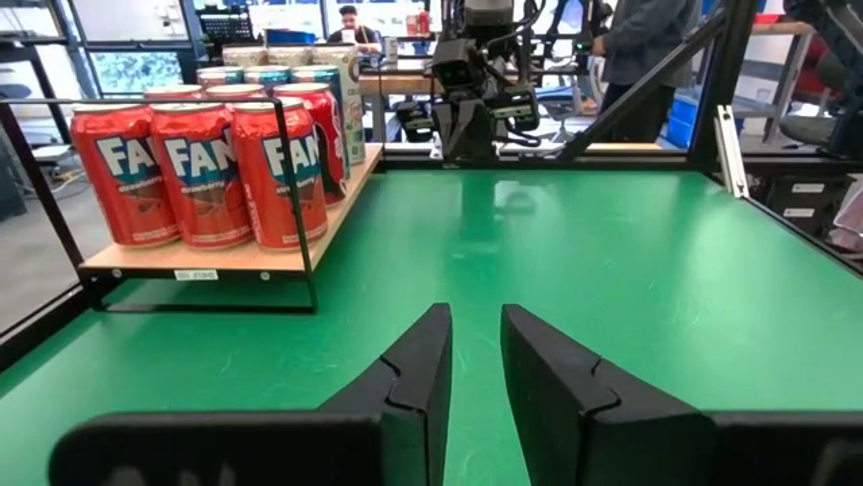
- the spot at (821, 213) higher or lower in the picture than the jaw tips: higher
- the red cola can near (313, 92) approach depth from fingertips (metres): 0.348
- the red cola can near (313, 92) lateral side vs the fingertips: left
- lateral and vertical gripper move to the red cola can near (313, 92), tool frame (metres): left by 0.130, then up by 0.052
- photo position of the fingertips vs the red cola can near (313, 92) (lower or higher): lower
